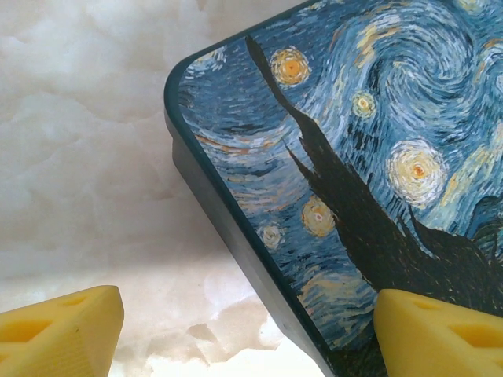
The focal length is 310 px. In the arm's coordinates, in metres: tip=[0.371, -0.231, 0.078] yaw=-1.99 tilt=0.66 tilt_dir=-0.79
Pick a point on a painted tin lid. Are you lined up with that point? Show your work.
Painted tin lid: pixel (354, 157)
Going straight down, the gripper lands at: (213, 278)
Gap right in the picture ≈ 0.031 m
Gap up in the picture ≈ 0.044 m
Picture right, in the arm's axes = (cos(yaw), sin(yaw)) = (cos(-1.99), sin(-1.99)) = (-0.407, -0.913)
Picture up, in the arm's axes = (-sin(yaw), cos(yaw)) = (0.913, -0.407)
Move = gap right × picture right + gap up × picture up = 0.031 × (-0.407, -0.913) + 0.044 × (0.913, -0.407) = (0.028, -0.046) m
New position = tip + move = (0.371, -0.231) + (0.028, -0.046) = (0.399, -0.277) m
Length of the move = √(0.028² + (-0.046)²) = 0.054 m
Lined up (within 0.02 m)? 0.054 ≥ 0.02, so no
